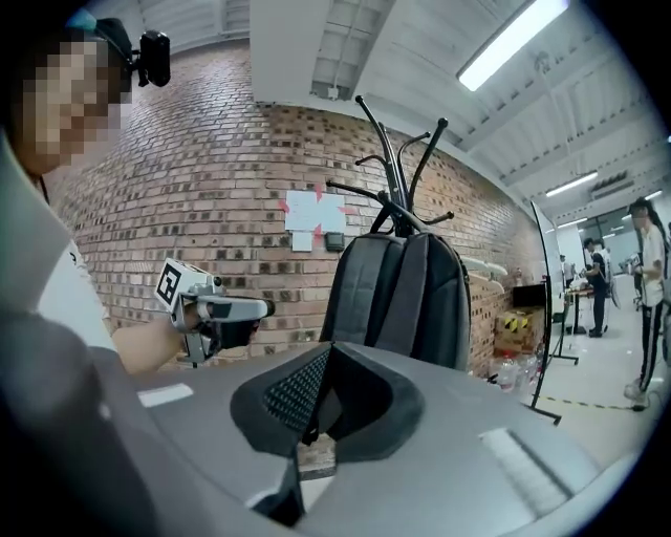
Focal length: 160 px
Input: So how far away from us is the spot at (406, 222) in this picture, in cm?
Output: Estimated at 36.5 centimetres.
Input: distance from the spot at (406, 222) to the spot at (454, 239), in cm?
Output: The distance is about 99.9 centimetres.
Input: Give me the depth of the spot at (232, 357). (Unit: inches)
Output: The spot at (232, 357) sits about 23.0 inches away.
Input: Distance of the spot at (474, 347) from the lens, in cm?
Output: I'd estimate 99.2 centimetres.
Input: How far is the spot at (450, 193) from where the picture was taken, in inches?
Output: Depth: 44.0 inches.
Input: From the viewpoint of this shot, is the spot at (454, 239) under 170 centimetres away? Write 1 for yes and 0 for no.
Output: 1
